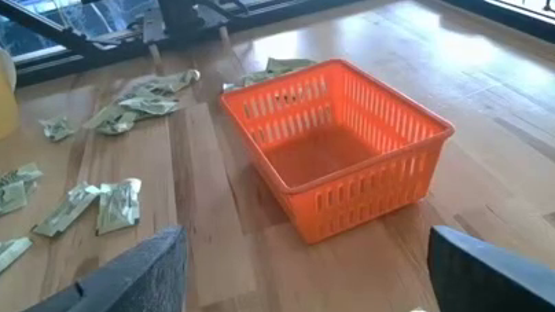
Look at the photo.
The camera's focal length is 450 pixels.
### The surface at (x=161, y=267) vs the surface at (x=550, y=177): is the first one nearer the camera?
Yes

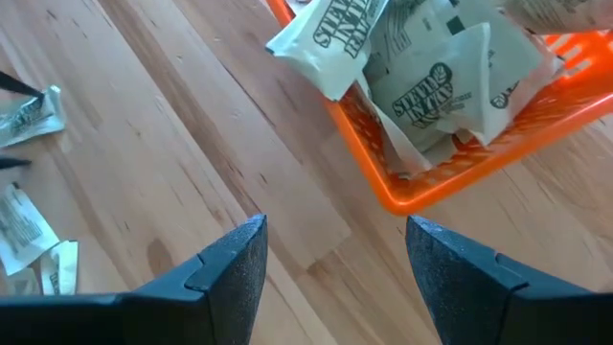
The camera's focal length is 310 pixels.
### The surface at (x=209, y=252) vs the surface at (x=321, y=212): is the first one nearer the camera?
Yes

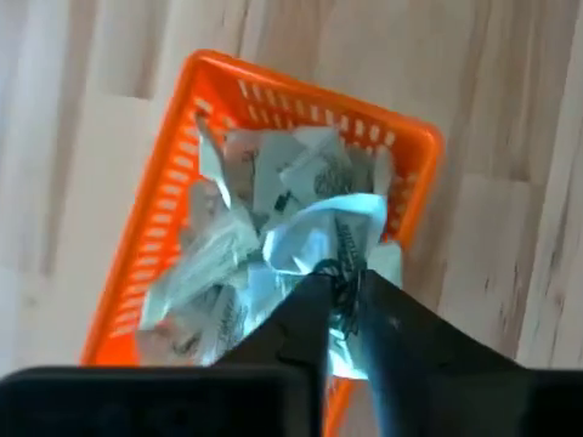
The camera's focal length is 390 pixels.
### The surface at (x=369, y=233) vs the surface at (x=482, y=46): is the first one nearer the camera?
Yes

